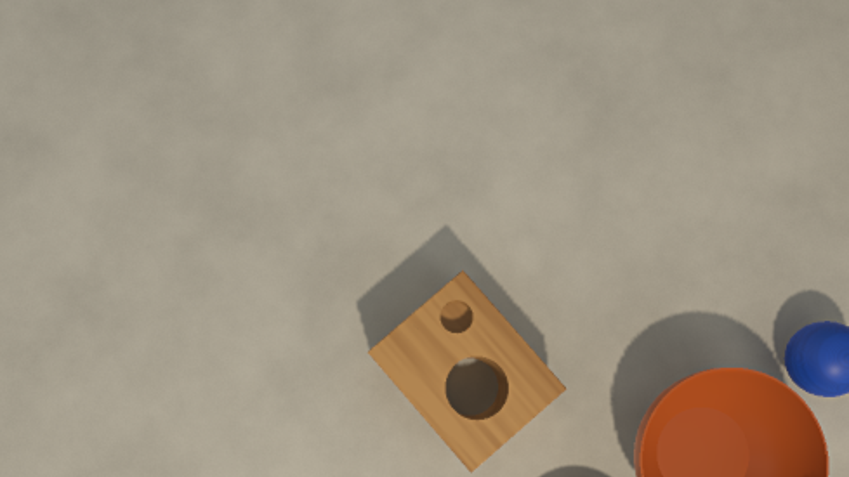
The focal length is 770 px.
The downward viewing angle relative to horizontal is 80°.
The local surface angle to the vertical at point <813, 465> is 8°.
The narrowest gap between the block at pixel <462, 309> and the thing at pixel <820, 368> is 5 inches.
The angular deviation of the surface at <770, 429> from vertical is 41°.
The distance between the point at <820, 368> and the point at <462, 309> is 7 inches.
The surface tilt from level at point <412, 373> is 0°.
